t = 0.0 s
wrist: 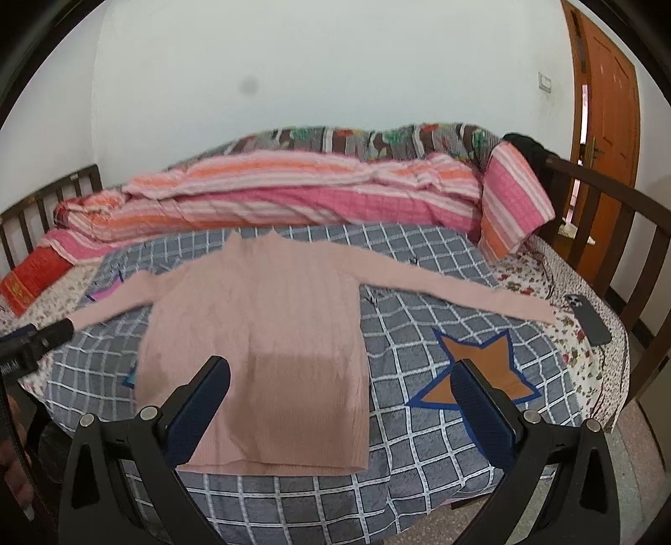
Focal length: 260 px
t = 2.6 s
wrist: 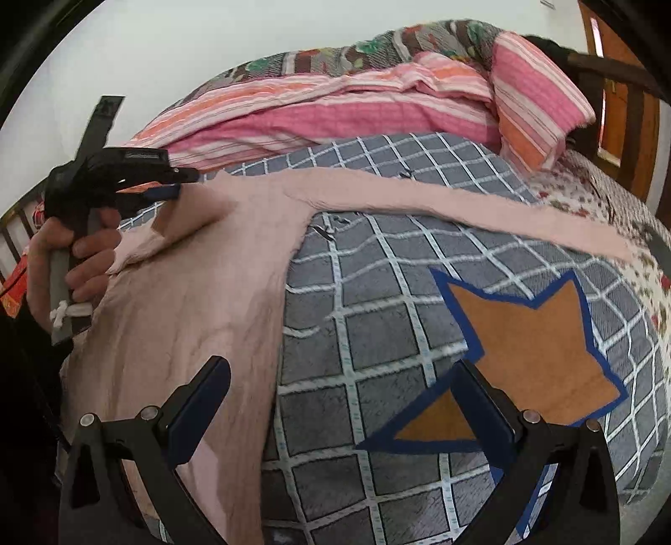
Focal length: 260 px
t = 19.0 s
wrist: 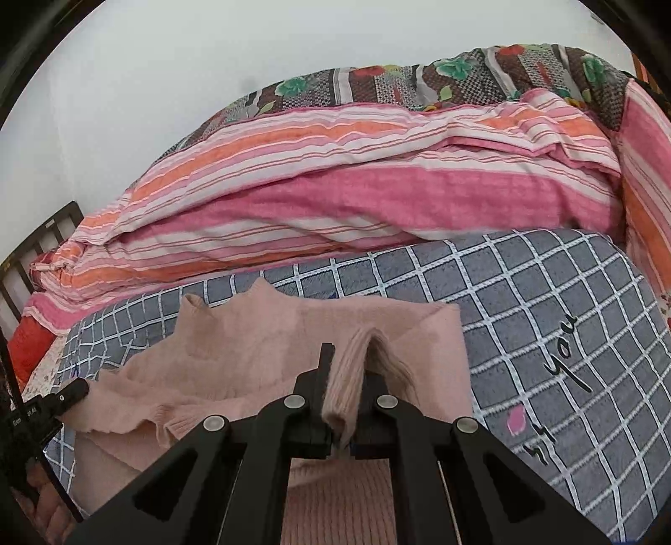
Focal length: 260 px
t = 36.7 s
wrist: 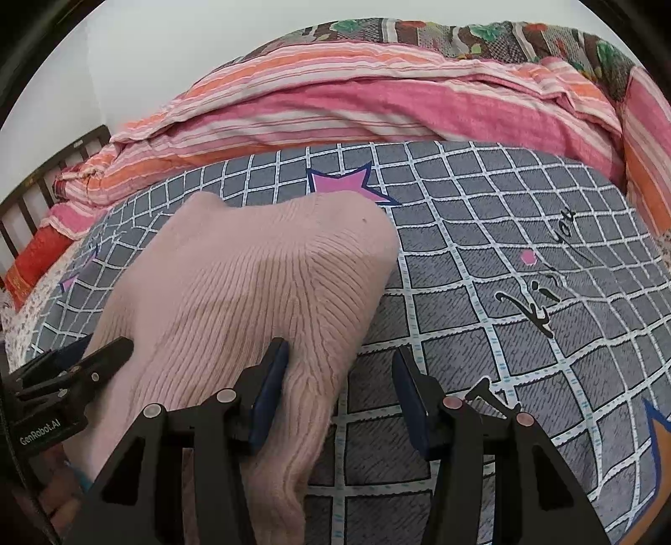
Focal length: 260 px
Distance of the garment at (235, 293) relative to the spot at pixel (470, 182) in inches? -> Approximately 10.2 inches.
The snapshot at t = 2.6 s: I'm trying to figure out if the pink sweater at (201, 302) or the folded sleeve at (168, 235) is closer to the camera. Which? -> The nearer one is the pink sweater.
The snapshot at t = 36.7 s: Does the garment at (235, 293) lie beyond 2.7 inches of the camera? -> yes
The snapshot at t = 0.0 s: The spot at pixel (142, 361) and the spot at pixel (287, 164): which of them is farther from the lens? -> The spot at pixel (287, 164), by depth.
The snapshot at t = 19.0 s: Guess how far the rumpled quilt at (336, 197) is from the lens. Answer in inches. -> It's about 10.6 inches away.
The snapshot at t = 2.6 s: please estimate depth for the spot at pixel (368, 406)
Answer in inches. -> The camera is 4.8 inches from the spot at pixel (368, 406).
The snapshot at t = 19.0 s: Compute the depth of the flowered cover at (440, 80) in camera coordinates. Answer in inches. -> 11.5 inches from the camera.
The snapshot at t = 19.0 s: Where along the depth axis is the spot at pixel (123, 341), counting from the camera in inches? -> I'd estimate 11.7 inches.
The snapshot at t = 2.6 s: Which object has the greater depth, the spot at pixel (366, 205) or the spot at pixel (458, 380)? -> The more distant is the spot at pixel (366, 205).
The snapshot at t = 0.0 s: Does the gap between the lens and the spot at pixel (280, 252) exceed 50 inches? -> no
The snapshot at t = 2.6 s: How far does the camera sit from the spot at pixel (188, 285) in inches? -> That's 7.4 inches.
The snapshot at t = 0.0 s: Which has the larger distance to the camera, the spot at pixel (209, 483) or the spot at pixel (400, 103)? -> The spot at pixel (400, 103), it's more distant.
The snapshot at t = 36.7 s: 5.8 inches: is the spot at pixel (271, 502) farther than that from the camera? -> no
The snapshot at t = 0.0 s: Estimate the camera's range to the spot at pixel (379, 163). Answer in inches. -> About 25.8 inches.
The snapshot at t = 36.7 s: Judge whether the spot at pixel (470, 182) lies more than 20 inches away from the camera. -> no
